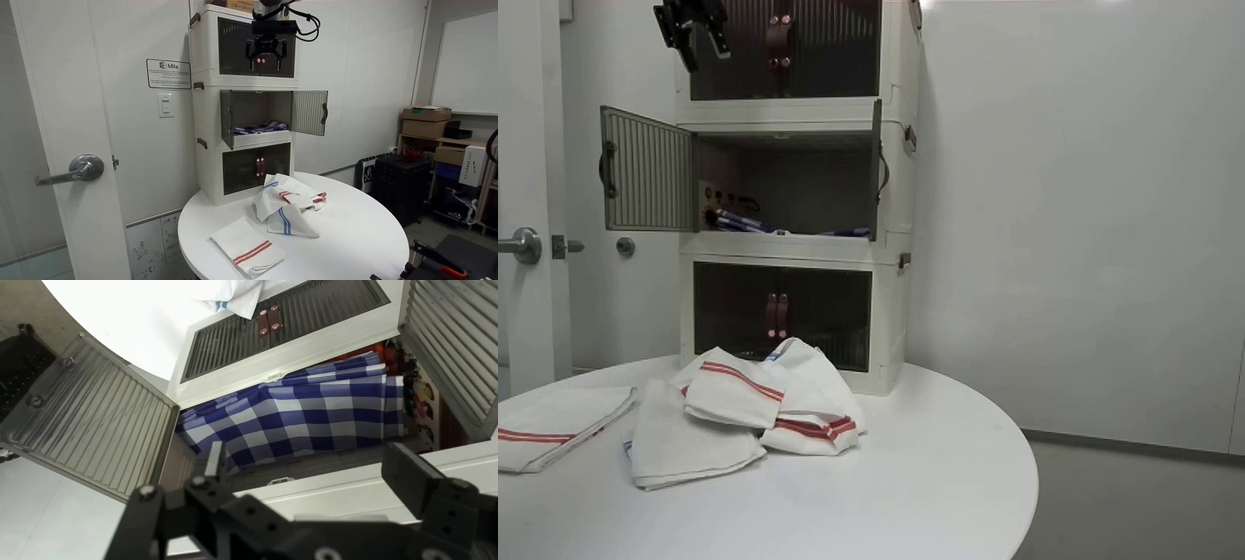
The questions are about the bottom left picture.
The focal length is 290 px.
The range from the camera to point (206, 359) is 58cm.
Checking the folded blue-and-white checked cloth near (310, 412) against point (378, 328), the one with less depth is point (378, 328).
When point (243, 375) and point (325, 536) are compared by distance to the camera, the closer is point (325, 536).
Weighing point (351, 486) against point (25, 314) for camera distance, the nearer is point (351, 486).
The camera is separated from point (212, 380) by 51cm.
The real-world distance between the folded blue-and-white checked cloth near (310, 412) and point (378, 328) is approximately 18cm.
